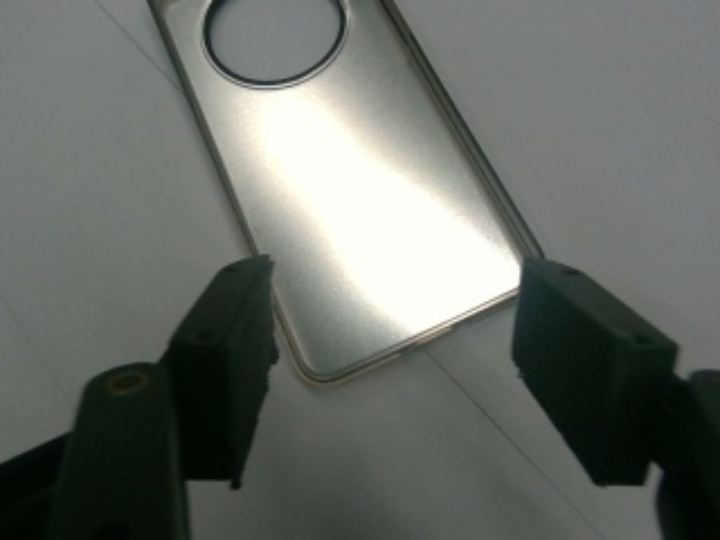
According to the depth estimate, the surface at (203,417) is seventy-two millimetres from the camera.
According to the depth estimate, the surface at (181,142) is one hundred seventy-five millimetres from the camera.
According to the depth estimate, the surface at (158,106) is one hundred eighty millimetres from the camera.
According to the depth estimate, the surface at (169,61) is one hundred eighty-six millimetres from the camera.
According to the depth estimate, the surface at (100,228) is one hundred sixty-eight millimetres from the camera.
